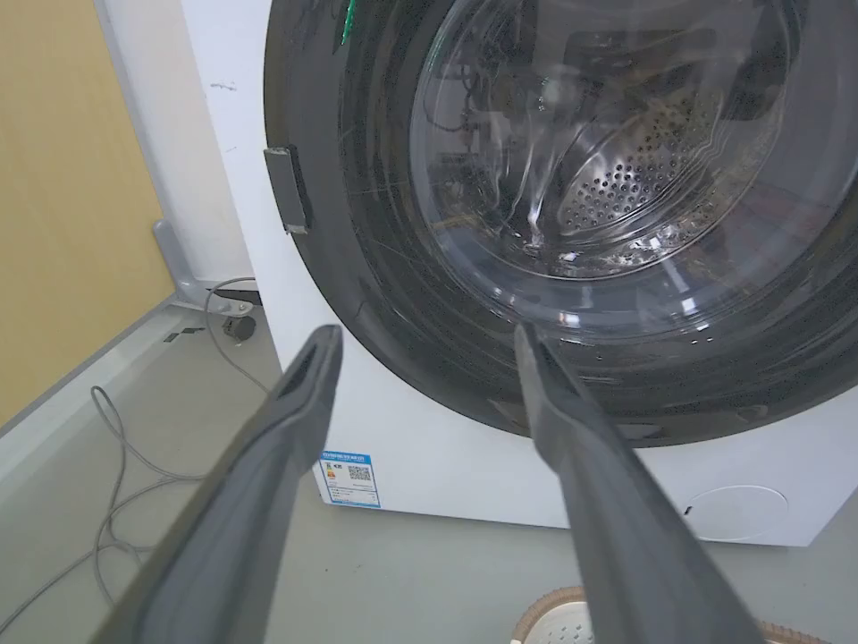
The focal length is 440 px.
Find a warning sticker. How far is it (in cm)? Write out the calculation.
Pixel: (349, 472)
Opposite edges: (323, 477), (375, 481)
Size in the image = √((375 − 323)² + (481 − 477)²) = 52 px
Real size ≈ 6.7 cm
Distance from the camera = focal length × real size / size in the image = 440 × 6.7 / 52 = 56.7 cm
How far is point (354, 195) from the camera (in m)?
0.316
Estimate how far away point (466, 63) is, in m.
0.301
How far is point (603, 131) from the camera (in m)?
0.332
